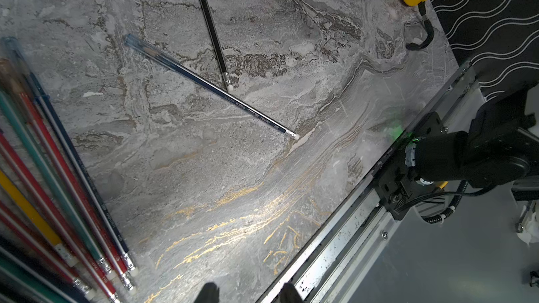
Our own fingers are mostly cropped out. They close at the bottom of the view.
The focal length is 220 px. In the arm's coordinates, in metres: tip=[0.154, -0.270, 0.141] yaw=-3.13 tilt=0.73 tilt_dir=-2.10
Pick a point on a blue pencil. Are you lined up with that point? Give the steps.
Blue pencil: at (209, 86)
Going straight down, the gripper lands at: (194, 248)
Gap right in the image: about 0.011 m
Gap up in the image: about 0.152 m
Image right, in the arm's axes = (cos(yaw), sin(yaw)) = (cos(-3.13), sin(-3.13)) = (-1.000, -0.012)
Image up, in the arm's axes = (-sin(yaw), cos(yaw)) = (0.012, -1.000)
Move = gap right * image right + gap up * image up = 0.011 * (-1.000, -0.012) + 0.152 * (0.012, -1.000) = (-0.009, -0.152) m
Target = tip + move = (0.154, -0.270) + (-0.009, -0.152) = (0.145, -0.422) m
Length of the move = sqrt((-0.009)^2 + (-0.152)^2) = 0.152 m
Lined up (within 0.02 m)? 0.152 >= 0.02, so no
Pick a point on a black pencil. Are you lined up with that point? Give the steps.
Black pencil: at (212, 35)
Going straight down, the gripper lands at: (194, 248)
Gap right in the image: about 0.012 m
Gap up in the image: about 0.205 m
Image right, in the arm's axes = (cos(yaw), sin(yaw)) = (cos(-3.13), sin(-3.13)) = (-1.000, -0.012)
Image up, in the arm's axes = (-sin(yaw), cos(yaw)) = (0.012, -1.000)
Move = gap right * image right + gap up * image up = 0.012 * (-1.000, -0.012) + 0.205 * (0.012, -1.000) = (-0.010, -0.205) m
Target = tip + move = (0.154, -0.270) + (-0.010, -0.205) = (0.144, -0.475) m
Length of the move = sqrt((-0.010)^2 + (-0.205)^2) = 0.205 m
Lined up (within 0.02 m)? 0.205 >= 0.02, so no
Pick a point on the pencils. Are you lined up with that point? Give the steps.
Pencils: at (39, 191)
Going straight down, the gripper lands at: (194, 248)
Gap right in the image: about -0.116 m
Gap up in the image: about 0.048 m
Image right, in the arm's axes = (cos(yaw), sin(yaw)) = (cos(-3.13), sin(-3.13)) = (-1.000, -0.012)
Image up, in the arm's axes = (-sin(yaw), cos(yaw)) = (0.012, -1.000)
Move = gap right * image right + gap up * image up = -0.116 * (-1.000, -0.012) + 0.048 * (0.012, -1.000) = (0.117, -0.047) m
Target = tip + move = (0.154, -0.270) + (0.117, -0.047) = (0.271, -0.317) m
Length of the move = sqrt(0.117^2 + (-0.047)^2) = 0.126 m
Lined up (within 0.02 m)? 0.126 >= 0.02, so no
